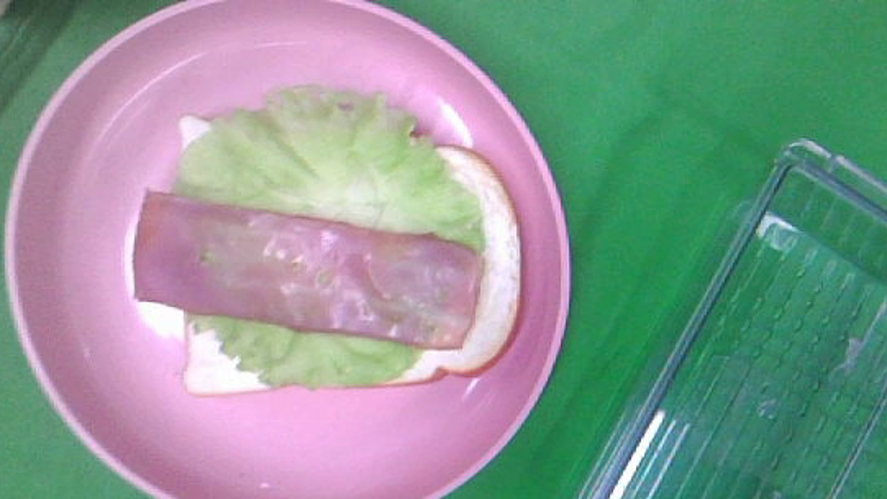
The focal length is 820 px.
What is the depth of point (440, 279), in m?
0.314
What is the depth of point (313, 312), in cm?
30.9
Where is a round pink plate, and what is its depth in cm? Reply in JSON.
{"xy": [291, 460], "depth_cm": 33.3}
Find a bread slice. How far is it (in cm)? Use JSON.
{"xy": [210, 373], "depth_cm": 31.2}
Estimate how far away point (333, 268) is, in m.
0.312
